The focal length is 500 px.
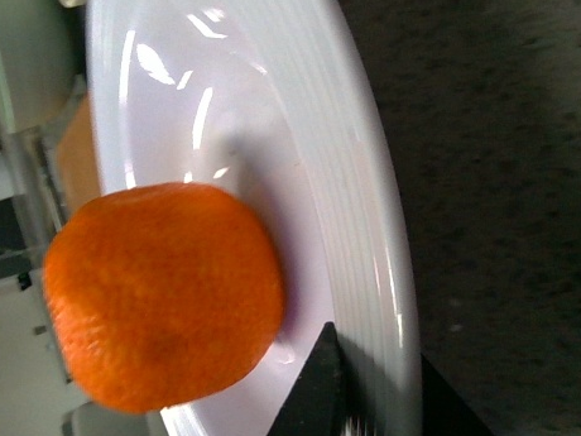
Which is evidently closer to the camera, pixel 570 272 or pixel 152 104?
pixel 570 272

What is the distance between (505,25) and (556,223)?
36 millimetres

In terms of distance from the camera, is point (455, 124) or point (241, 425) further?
point (241, 425)

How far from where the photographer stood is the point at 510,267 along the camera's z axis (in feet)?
0.319

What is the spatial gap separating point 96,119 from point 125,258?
107mm

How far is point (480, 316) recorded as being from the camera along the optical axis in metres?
0.107

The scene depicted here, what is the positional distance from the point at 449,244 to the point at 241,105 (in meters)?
0.080

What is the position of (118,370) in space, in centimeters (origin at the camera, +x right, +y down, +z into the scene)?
(-4.4, 3.9, 12.8)

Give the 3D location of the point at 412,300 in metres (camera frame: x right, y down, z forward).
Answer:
(0.017, 0.011, 0.069)

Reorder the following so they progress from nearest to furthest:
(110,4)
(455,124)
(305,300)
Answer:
(455,124), (305,300), (110,4)

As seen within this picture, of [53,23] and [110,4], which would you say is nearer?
[110,4]

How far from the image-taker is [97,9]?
17.7 cm

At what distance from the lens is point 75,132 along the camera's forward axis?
408 mm

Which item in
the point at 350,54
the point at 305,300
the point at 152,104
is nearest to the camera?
the point at 350,54

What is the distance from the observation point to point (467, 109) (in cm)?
9.7

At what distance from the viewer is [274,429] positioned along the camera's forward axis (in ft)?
0.230

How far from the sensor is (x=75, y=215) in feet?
0.486

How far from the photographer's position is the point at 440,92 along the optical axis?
0.333 feet

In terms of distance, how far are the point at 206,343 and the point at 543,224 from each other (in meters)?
0.089

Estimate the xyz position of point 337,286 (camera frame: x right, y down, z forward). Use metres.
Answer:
(0.008, 0.012, 0.086)

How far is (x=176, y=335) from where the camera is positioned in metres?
0.131

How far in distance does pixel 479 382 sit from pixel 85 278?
100 millimetres

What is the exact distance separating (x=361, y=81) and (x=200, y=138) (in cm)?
12.7
